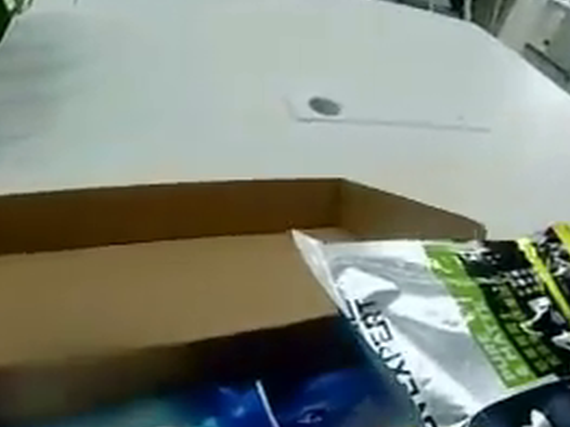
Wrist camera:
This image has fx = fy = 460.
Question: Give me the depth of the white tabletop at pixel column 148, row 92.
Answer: 49.5 cm, roughly.

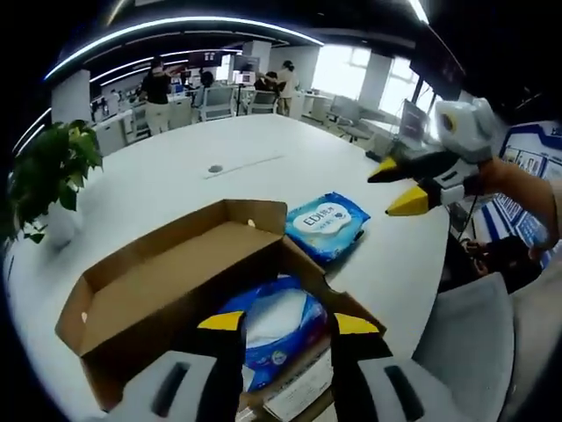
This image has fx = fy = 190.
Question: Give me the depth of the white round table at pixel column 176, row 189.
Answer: 37.9 cm, roughly.

